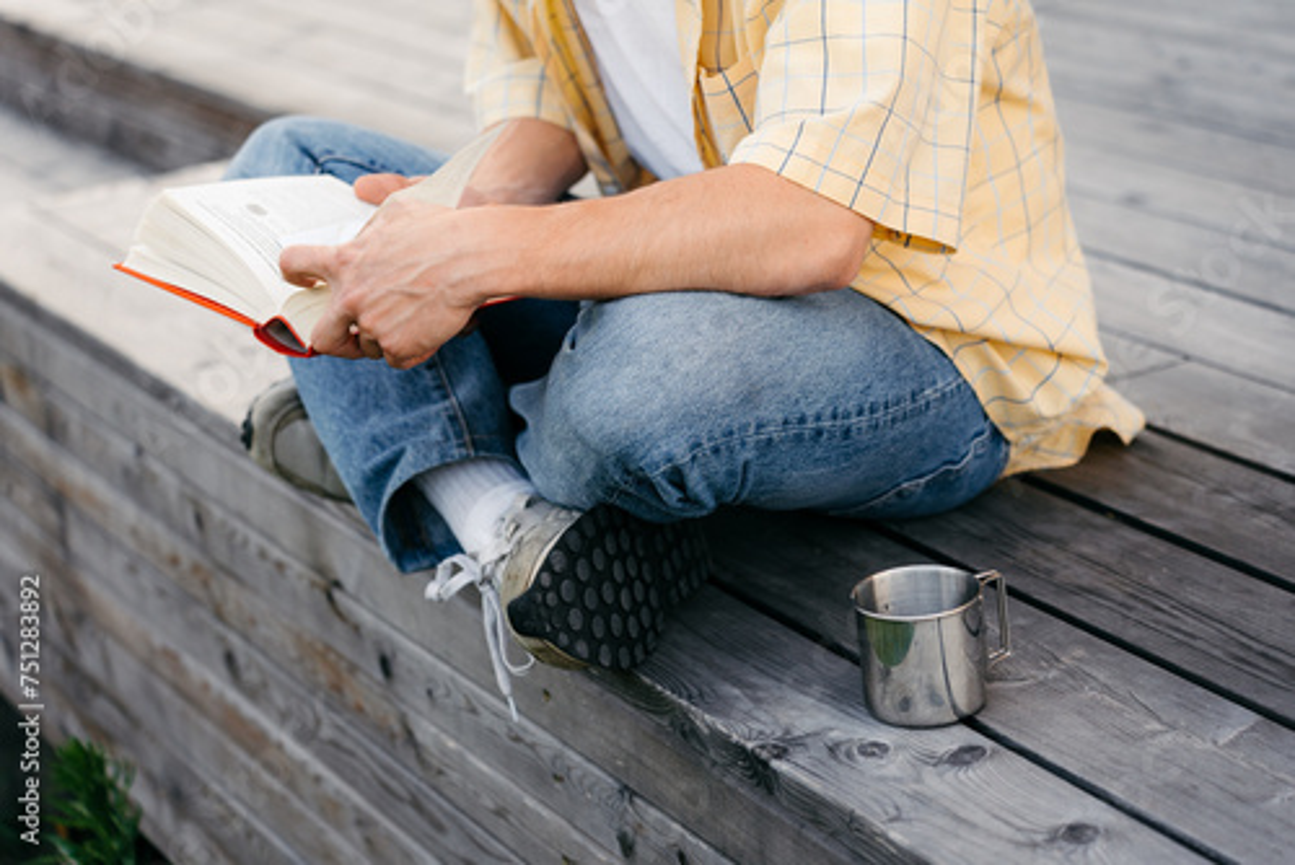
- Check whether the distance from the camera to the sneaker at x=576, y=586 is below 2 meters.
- Yes.
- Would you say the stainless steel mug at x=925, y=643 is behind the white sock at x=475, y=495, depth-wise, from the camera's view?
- No.
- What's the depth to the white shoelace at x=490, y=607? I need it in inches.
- About 58.2 inches.
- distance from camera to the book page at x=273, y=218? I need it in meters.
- About 1.498 meters.
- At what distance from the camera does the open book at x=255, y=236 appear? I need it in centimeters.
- About 145.9 centimeters.
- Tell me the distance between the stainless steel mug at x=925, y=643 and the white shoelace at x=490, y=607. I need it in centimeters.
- About 31.4 centimeters.
